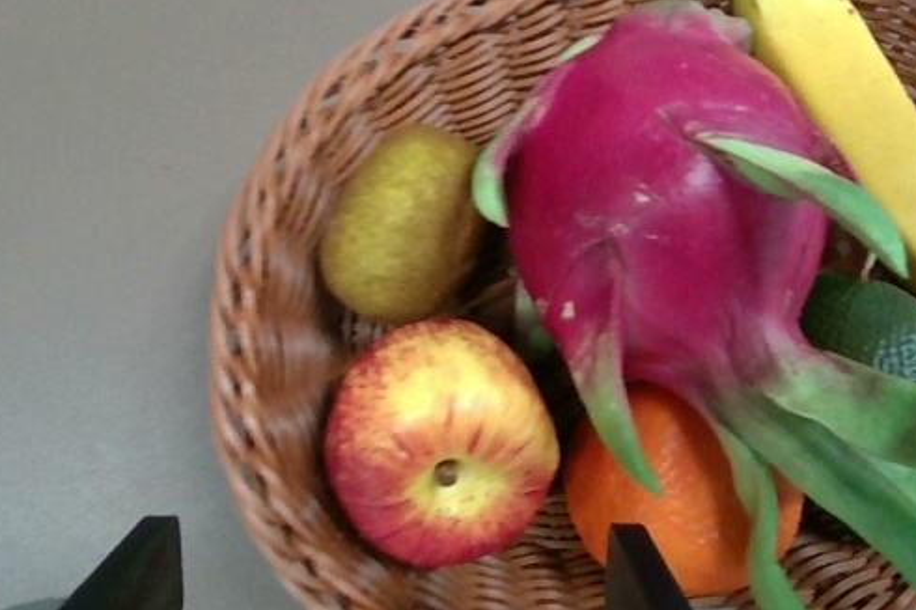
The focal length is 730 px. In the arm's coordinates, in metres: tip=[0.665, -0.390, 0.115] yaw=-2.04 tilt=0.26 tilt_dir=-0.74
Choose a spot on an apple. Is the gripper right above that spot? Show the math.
Apple: pixel (441, 446)
Going straight down, the gripper lands at: (394, 533)
Gap right in the picture ≈ 0.013 m
Gap up in the picture ≈ 0.026 m
Picture right, in the arm's axes = (cos(yaw), sin(yaw)) = (cos(-2.04), sin(-2.04)) = (-0.452, -0.892)
Picture up, in the arm's axes = (-sin(yaw), cos(yaw)) = (0.892, -0.452)
Move = gap right × picture right + gap up × picture up = 0.013 × (-0.452, -0.892) + 0.026 × (0.892, -0.452) = (0.017, -0.023) m
Goal = tip + move = (0.665, -0.390) + (0.017, -0.023) = (0.682, -0.413) m
Distance to move = √(0.017² + (-0.023)²) = 0.029 m
Lined up (within 0.02 m)? 0.029 ≥ 0.02, so no
